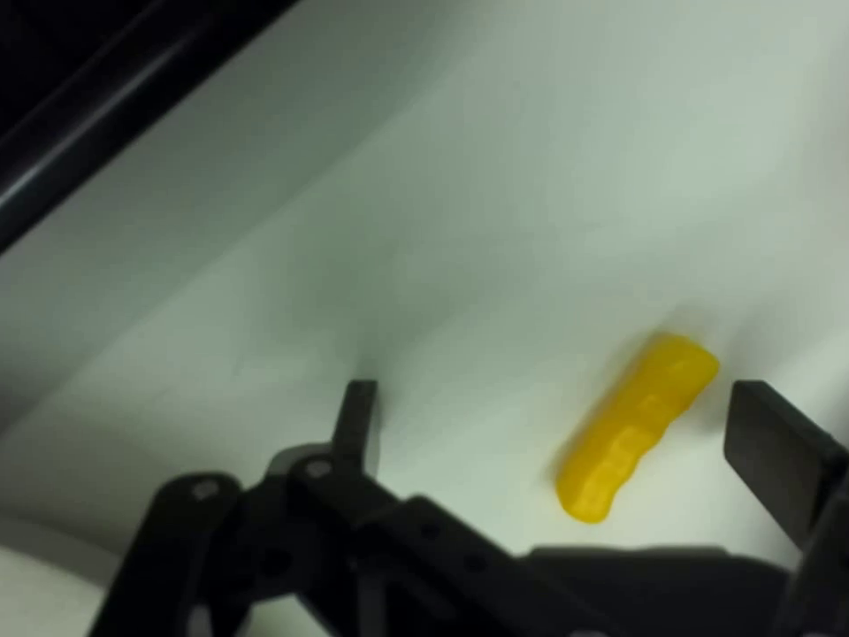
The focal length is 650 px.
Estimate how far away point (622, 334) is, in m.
0.162
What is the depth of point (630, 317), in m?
0.160
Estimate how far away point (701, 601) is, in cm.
8.6
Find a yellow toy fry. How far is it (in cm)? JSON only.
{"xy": [637, 428], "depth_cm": 16.3}
